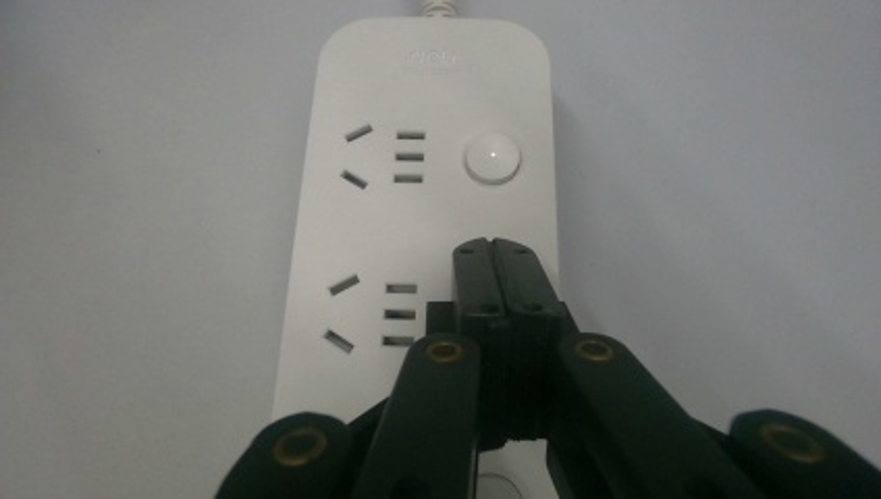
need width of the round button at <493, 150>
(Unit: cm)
1.4 cm

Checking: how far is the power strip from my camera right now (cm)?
12.1 cm

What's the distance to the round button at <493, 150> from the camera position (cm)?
12.1 cm

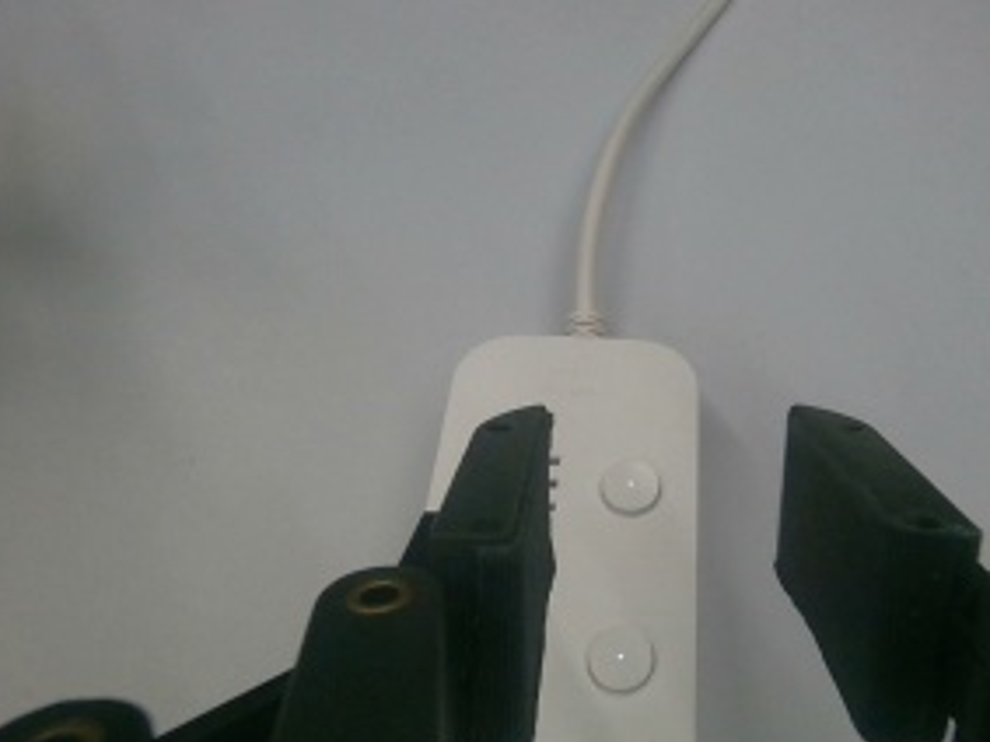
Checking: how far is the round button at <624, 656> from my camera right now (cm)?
16.7 cm

